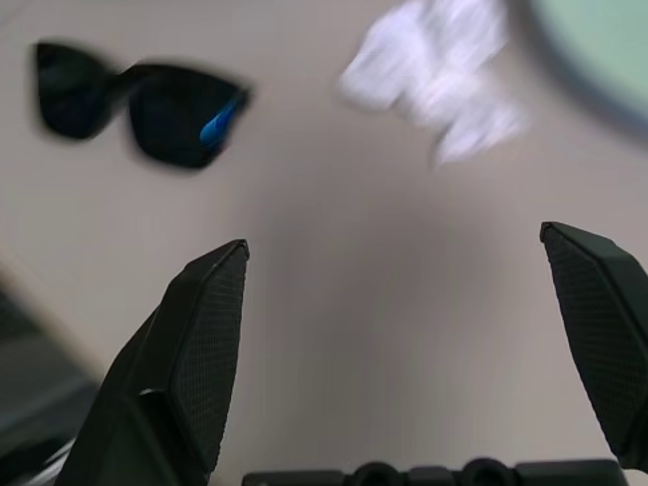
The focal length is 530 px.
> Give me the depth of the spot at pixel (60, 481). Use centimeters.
7.0 cm
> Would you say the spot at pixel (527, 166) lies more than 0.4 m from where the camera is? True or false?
false
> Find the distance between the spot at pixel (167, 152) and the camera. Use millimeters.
271 mm
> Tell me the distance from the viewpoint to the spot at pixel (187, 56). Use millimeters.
297 mm
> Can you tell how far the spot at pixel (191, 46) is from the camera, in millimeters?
298 mm
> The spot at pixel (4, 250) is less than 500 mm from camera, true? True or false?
true
